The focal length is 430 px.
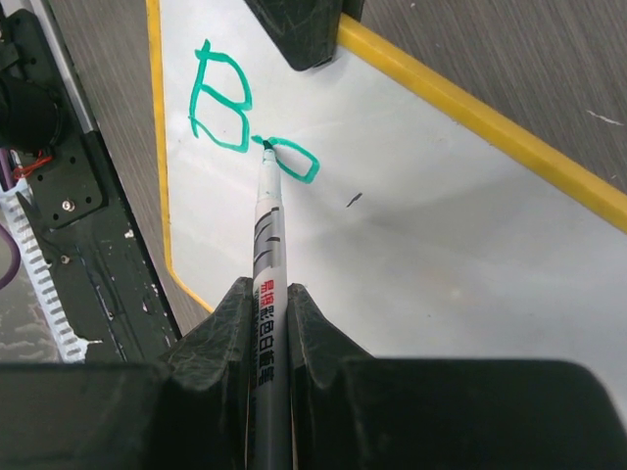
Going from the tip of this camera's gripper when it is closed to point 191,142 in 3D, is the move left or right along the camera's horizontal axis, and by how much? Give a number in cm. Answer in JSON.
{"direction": "left", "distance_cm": 4.3}

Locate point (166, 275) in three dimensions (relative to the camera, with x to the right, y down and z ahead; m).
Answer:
(-0.135, 0.037, 0.378)

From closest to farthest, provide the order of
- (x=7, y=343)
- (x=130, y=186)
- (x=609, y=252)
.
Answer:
(x=609, y=252), (x=130, y=186), (x=7, y=343)

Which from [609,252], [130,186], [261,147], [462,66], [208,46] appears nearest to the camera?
[609,252]

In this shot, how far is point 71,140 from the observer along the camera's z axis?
1.224ft

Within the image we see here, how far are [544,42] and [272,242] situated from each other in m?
0.295

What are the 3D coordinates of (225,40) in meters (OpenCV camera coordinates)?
(-0.030, -0.067, 0.144)

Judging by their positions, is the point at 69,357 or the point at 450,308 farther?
the point at 69,357

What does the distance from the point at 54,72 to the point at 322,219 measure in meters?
0.344

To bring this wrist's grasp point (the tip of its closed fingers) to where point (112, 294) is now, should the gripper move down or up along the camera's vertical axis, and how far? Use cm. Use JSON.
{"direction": "down", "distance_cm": 3.6}

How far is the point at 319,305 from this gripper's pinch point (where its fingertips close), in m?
0.082

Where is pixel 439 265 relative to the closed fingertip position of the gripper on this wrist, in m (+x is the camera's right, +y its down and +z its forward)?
(0.060, -0.009, 0.008)

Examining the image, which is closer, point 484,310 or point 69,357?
point 484,310

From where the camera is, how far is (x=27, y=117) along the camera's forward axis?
0.332 m

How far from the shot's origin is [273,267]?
12.5cm

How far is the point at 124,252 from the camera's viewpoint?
0.383 m

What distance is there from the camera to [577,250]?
4.80 inches

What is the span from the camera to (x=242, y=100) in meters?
0.159

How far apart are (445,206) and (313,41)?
64 millimetres

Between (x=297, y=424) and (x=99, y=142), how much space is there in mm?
373

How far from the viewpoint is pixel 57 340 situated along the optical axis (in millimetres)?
398

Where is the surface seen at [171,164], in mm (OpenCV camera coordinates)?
(-76, -38, 221)

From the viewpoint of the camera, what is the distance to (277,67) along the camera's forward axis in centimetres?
13.9

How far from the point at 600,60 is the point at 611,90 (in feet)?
0.075

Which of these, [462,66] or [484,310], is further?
[462,66]

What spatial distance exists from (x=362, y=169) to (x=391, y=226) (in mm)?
25

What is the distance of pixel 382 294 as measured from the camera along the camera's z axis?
0.617ft
